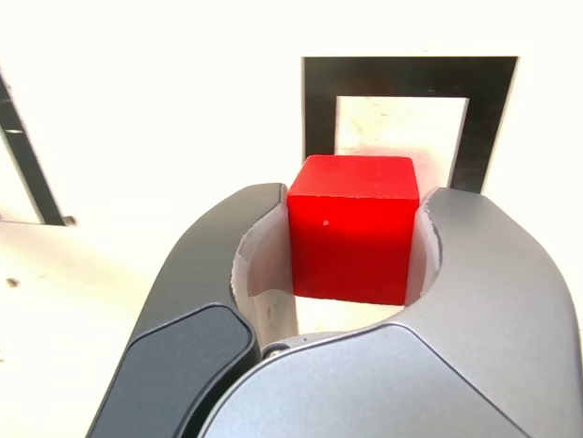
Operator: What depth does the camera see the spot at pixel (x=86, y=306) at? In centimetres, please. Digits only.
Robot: 30.3
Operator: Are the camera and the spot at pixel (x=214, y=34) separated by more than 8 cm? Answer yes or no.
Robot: Yes.
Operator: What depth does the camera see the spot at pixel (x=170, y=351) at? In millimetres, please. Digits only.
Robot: 66
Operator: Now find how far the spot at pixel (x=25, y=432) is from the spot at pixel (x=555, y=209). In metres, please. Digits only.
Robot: 0.607
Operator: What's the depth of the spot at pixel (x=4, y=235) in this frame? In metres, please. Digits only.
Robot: 0.275
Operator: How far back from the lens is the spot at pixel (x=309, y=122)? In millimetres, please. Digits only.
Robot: 194
